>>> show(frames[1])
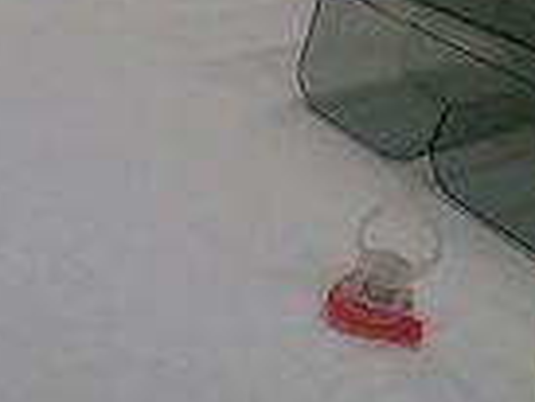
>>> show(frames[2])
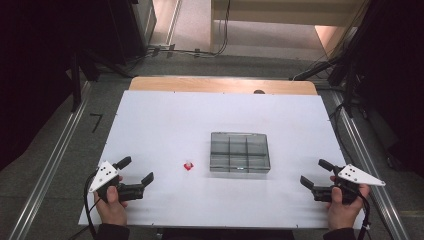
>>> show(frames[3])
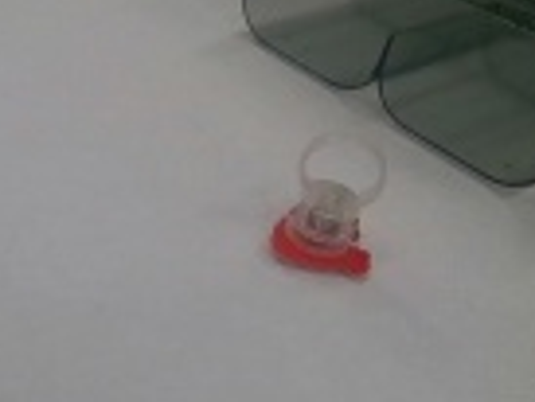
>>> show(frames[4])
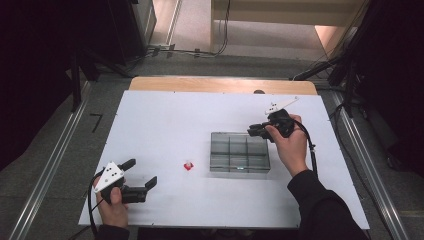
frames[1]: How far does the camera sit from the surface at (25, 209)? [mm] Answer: 226 millimeters
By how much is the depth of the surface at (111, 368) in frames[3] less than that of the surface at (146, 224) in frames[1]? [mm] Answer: 67 millimeters
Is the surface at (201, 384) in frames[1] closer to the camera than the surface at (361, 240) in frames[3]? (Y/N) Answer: Y
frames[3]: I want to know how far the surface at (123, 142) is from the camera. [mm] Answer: 239 millimeters
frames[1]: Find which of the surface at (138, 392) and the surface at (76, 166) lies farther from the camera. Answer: The surface at (76, 166)
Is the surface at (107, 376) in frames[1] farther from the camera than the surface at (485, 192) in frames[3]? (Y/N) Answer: N
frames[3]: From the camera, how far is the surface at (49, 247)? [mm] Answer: 194 millimeters
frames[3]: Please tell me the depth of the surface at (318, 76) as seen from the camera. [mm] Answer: 302 millimeters
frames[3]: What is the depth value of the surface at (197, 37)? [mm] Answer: 308 millimeters
